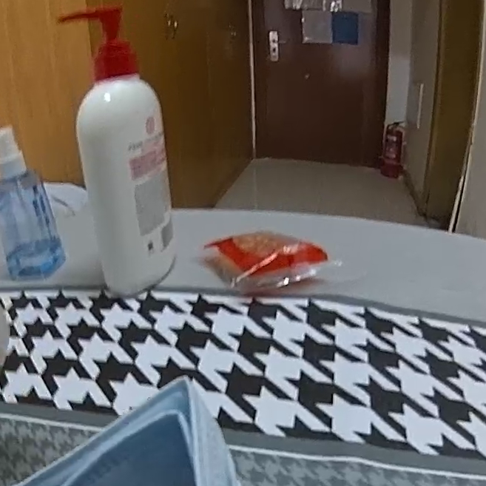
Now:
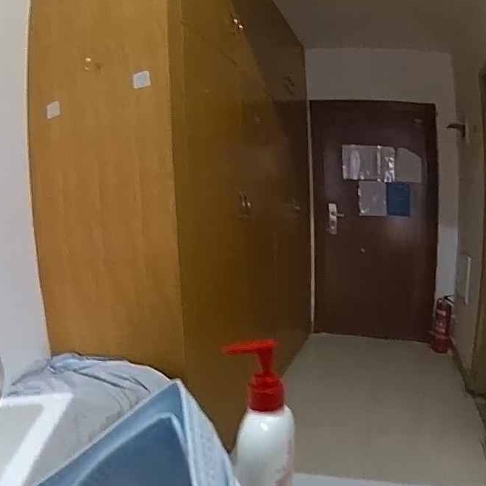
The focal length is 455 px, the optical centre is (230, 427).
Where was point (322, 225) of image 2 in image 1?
[262, 54]
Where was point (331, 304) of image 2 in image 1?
[273, 129]
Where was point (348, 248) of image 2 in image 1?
[291, 74]
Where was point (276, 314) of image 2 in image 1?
[212, 135]
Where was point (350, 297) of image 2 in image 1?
[294, 122]
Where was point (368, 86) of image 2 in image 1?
out of view
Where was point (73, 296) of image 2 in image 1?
out of view
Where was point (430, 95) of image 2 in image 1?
out of view
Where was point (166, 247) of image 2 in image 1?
[79, 62]
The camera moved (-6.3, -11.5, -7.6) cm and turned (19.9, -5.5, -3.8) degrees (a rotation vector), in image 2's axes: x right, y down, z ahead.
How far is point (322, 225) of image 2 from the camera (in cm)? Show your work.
Match in image 1: (262, 54)
Lens distortion: too large to triangulate
Depth ≈ 344.1 cm
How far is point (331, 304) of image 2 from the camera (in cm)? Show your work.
Match in image 1: (273, 129)
Lens distortion: too large to triangulate
Depth ≈ 370.7 cm
